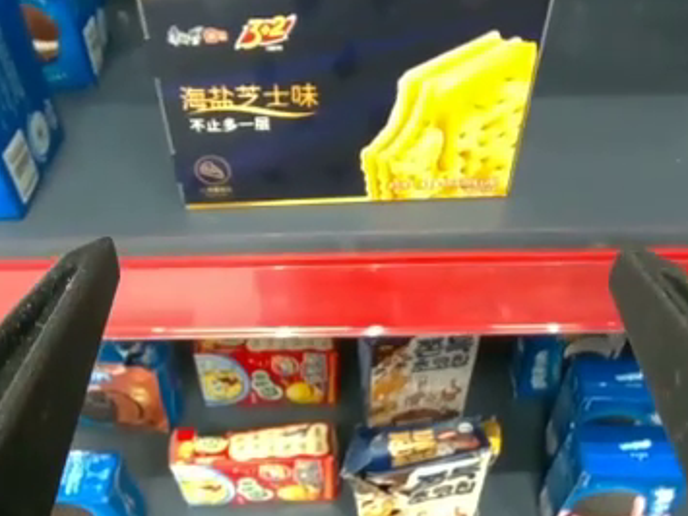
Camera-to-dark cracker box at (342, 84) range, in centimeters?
26.9 cm
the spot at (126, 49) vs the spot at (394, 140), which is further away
the spot at (126, 49)
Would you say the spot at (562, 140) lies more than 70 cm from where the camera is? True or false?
false
